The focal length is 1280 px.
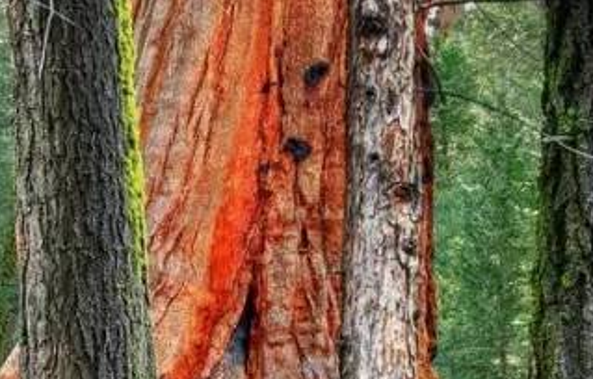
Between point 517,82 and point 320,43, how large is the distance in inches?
620

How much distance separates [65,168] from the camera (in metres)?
7.69

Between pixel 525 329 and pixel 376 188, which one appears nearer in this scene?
pixel 376 188

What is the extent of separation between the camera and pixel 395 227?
5.15 meters

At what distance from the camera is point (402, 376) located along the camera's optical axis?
5105 mm

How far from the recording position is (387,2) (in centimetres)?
526

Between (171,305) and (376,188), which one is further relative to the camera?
(171,305)

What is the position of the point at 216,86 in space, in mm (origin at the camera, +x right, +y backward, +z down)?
(-883, -14156, -1135)

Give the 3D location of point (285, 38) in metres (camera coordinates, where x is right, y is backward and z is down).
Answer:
(-0.12, -14.11, -1.65)

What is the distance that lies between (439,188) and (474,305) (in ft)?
22.4

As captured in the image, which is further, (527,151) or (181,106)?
(527,151)

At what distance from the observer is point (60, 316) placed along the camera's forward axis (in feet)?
24.7

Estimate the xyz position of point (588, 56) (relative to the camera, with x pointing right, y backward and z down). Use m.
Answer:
(1.34, -5.96, -0.61)

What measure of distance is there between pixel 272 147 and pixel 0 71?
44.5 ft

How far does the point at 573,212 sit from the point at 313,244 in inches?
318

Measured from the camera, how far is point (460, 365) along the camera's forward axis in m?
25.1

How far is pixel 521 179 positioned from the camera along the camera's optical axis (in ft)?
71.0

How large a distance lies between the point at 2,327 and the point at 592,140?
1478cm

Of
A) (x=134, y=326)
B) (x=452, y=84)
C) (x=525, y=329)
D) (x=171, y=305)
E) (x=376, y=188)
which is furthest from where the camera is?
(x=525, y=329)

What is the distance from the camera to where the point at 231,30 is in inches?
558

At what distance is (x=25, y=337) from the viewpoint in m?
9.10

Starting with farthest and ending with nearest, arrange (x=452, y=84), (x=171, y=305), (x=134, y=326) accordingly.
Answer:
1. (x=452, y=84)
2. (x=171, y=305)
3. (x=134, y=326)

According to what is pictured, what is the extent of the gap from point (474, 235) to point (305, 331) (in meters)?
9.27
